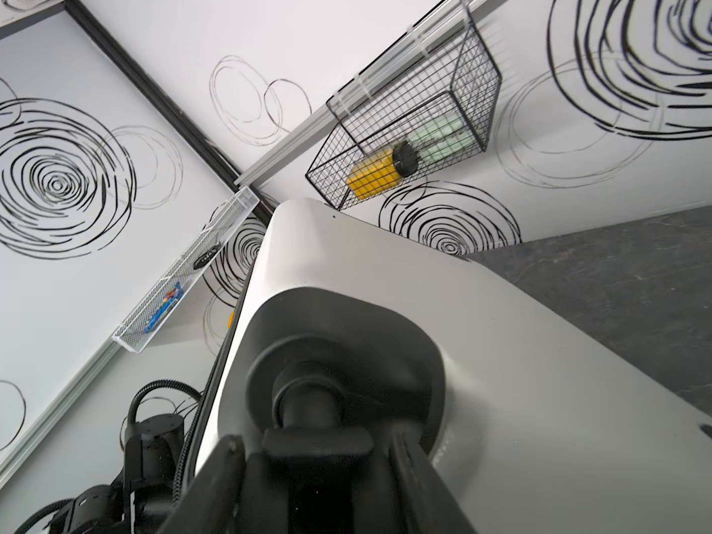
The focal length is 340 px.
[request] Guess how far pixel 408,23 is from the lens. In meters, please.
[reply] It's 0.501 m away.
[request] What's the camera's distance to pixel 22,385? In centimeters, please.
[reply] The depth is 57.1 cm.
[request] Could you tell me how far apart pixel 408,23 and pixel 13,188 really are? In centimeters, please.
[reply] Just about 79.3 cm.
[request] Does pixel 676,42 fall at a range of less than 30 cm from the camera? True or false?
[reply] false
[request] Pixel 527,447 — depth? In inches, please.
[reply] That's 4.5 in.
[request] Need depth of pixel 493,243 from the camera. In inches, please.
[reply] About 29.7 in.
